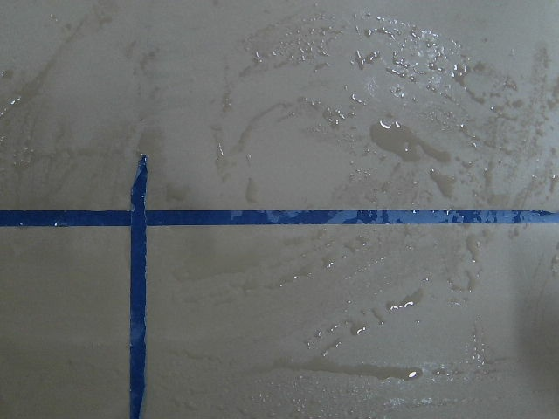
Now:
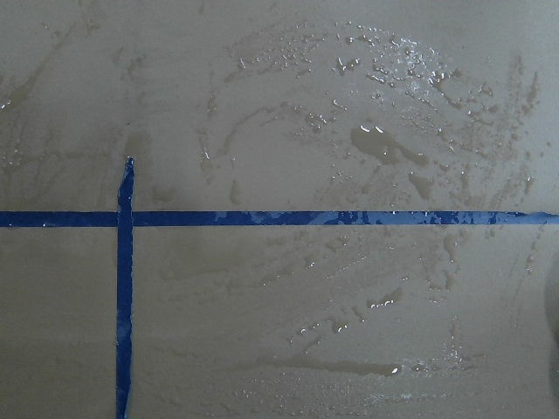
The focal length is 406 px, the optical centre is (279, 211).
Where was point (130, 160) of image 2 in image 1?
[143, 157]
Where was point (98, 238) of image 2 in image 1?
[111, 238]
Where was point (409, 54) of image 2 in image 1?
[430, 47]
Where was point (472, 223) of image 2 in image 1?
[495, 222]
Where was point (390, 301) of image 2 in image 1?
[411, 303]
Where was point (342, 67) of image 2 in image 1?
[361, 61]
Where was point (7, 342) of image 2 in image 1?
[19, 344]
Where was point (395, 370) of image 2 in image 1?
[413, 374]
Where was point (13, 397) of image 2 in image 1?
[25, 401]
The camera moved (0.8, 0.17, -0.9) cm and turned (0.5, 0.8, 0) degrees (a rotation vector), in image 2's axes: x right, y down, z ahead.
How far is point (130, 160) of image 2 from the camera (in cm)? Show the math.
Same point in image 1: (143, 157)
Lens distortion: small
Without the rotation = (143, 157) rotated by (-0.5, -0.8, 0) degrees = (137, 160)
Disparity in x = 137 - 130 = 7 px, too small to triangulate
Depth ≈ 27.5 cm
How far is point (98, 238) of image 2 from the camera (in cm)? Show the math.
Same point in image 1: (111, 238)
Lens distortion: small
Without the rotation = (111, 238) rotated by (-0.5, -0.8, 0) degrees = (104, 242)
Disparity in x = 104 - 98 = 6 px, too small to triangulate
Depth ≈ 26.9 cm
